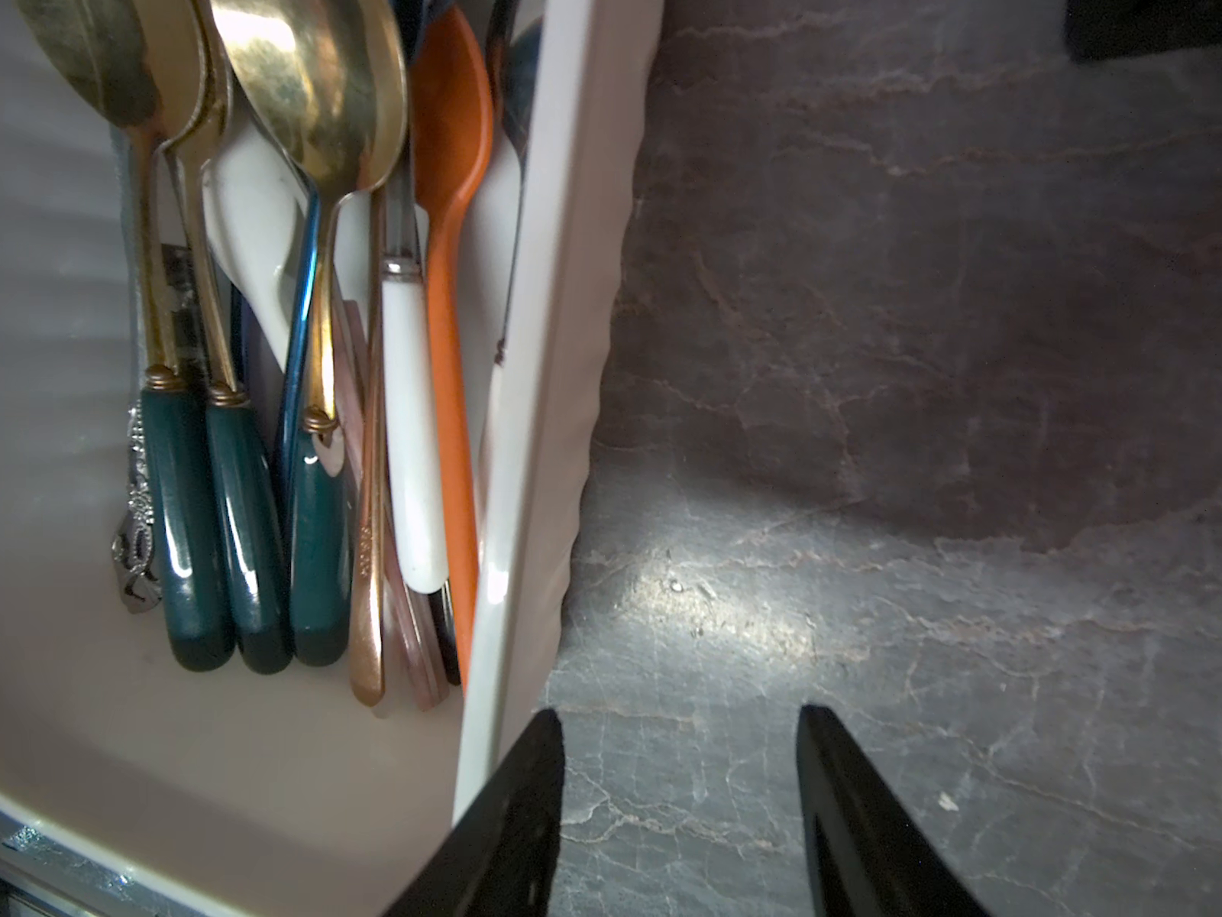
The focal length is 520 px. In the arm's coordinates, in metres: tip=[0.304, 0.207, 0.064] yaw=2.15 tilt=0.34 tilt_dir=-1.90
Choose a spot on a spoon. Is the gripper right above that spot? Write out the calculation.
Spoon: pixel (315, 52)
Where the gripper would land: (724, 604)
Gap right in the image ≈ -0.080 m
Gap up in the image ≈ 0.121 m
Image right, in the arm's axes = (cos(yaw), sin(yaw)) = (cos(2.15), sin(2.15)) = (-0.547, 0.837)
Image up, in the arm's axes = (-sin(yaw), cos(yaw)) = (-0.837, -0.547)
Move = gap right × image right + gap up × image up = -0.080 × (-0.547, 0.837) + 0.121 × (-0.837, -0.547) = (-0.058, -0.133) m
Target = tip + move = (0.304, 0.207) + (-0.058, -0.133) = (0.246, 0.074) m
Distance to move = √((-0.058)² + (-0.133)²) = 0.145 m
Lined up (within 0.02 m)? 0.145 ≥ 0.02, so no
